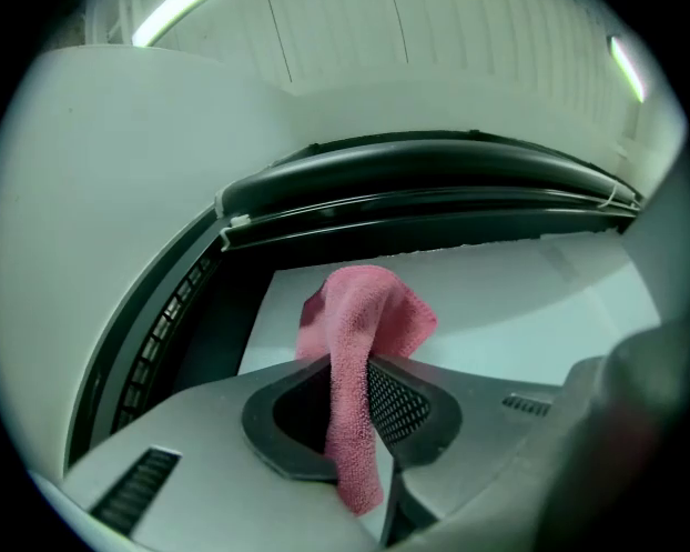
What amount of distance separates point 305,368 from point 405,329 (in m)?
0.072

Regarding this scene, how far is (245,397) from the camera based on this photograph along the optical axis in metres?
0.050

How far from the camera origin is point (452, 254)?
0.579 feet

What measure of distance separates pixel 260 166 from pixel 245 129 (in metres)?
0.099

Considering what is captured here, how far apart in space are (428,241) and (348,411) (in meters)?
0.174

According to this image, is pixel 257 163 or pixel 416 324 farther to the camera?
pixel 257 163

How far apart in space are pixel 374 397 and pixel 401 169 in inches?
6.68

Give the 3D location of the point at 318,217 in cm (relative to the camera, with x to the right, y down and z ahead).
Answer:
(-2.1, -4.8, 13.2)

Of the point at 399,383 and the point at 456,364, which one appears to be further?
the point at 456,364

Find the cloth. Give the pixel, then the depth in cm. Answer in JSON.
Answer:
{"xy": [359, 358], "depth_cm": 9.2}

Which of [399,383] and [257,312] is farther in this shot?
[257,312]

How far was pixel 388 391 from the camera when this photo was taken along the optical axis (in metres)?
0.072

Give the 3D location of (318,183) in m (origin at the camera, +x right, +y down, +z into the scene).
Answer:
(-0.023, -0.083, 0.137)

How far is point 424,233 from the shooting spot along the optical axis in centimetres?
16.4

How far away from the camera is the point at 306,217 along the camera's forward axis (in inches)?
5.20

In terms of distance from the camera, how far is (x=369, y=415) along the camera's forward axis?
0.085 m

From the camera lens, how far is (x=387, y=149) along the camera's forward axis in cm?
12.5

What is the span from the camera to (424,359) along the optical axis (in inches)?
4.67
